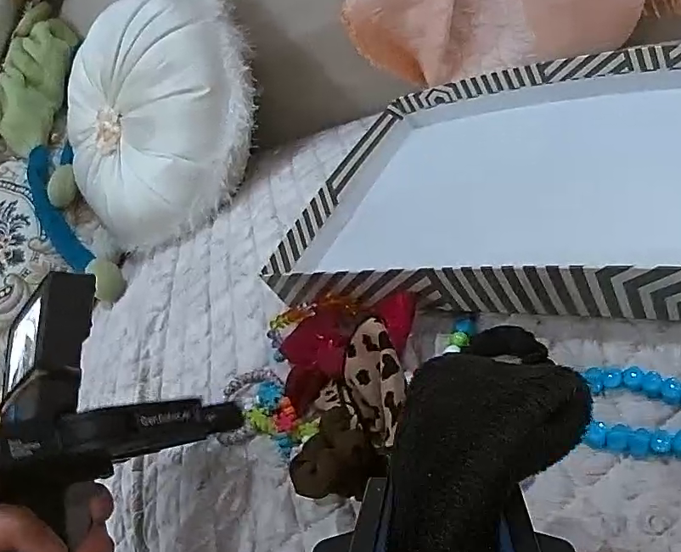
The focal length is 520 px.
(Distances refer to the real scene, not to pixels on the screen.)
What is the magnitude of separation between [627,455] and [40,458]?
9.62 inches

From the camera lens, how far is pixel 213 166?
1.994 ft

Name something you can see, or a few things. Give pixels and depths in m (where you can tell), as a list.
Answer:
- blue cord (49, 214)
- striped box (598, 300): 0.214 m
- round white cushion (156, 109): 0.595 m
- blue bead bracelet (663, 438)
- leopard bow (373, 364): 0.182 m

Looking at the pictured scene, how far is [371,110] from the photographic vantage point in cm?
65.2

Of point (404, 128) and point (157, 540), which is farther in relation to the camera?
point (404, 128)

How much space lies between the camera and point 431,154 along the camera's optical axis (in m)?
0.426

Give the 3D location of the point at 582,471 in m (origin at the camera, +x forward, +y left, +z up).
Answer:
(0.180, -0.094, -0.076)

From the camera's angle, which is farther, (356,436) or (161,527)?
(161,527)

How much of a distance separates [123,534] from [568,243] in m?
0.371

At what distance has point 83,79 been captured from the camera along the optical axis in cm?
66.5

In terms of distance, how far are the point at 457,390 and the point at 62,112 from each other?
987 millimetres

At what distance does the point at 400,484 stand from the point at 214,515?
23.1cm

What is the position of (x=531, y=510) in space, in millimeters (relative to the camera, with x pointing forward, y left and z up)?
(181, -74, -91)

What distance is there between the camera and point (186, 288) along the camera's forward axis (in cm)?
56.0

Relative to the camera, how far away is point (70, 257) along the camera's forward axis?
74.8cm

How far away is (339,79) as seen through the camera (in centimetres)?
64.1

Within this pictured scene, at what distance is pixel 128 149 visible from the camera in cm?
64.2

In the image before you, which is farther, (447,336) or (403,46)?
(403,46)
